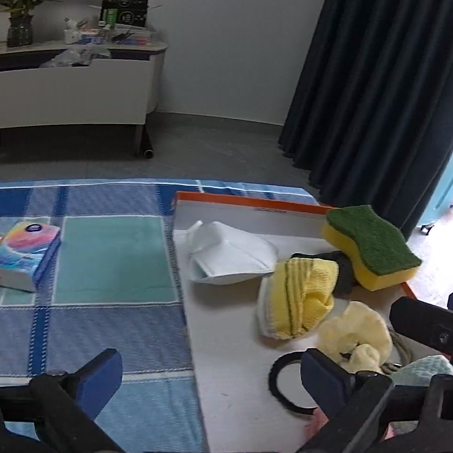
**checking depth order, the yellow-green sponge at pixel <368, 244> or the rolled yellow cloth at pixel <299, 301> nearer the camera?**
The rolled yellow cloth is closest.

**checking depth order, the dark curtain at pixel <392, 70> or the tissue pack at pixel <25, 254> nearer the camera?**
The tissue pack is closest.

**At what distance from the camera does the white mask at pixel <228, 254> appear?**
The depth is 29.0 cm.

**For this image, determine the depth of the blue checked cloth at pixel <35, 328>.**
I'd estimate 26.1 cm.

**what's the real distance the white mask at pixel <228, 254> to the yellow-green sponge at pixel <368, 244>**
Close to 14.3 cm.

